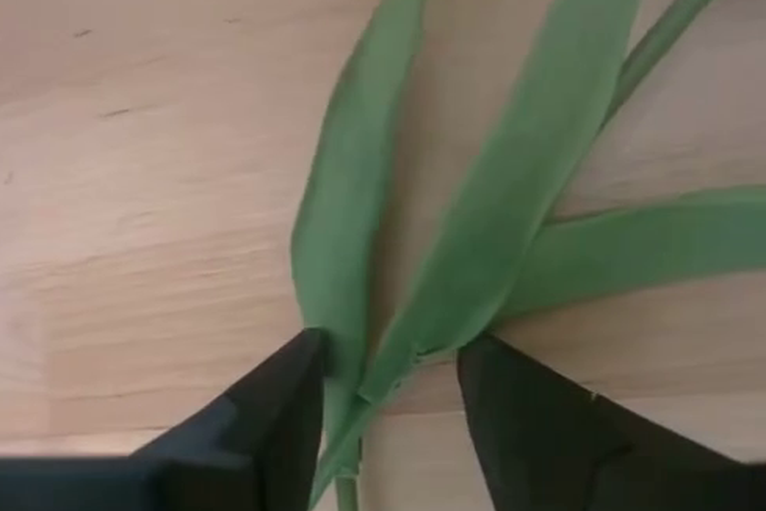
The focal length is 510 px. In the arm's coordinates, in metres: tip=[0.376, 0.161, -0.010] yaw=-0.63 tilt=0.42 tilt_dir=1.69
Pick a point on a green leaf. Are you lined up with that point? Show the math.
Green leaf: pixel (721, 231)
Going straight down, the gripper lands at: (401, 347)
Gap right in the image ≈ 0.055 m
Gap up in the image ≈ 0.024 m
Image right, in the arm's axes = (cos(yaw), sin(yaw)) = (cos(-0.63), sin(-0.63)) = (0.808, -0.589)
Image up, in the arm's axes = (-sin(yaw), cos(yaw)) = (0.589, 0.808)
Move = gap right × image right + gap up × image up = 0.055 × (0.808, -0.589) + 0.024 × (0.589, 0.808) = (0.059, -0.013) m
Target = tip + move = (0.376, 0.161) + (0.059, -0.013) = (0.435, 0.148) m
Distance to move = √(0.059² + (-0.013)²) = 0.060 m
Lined up (within 0.02 m)? 0.060 ≥ 0.02, so no
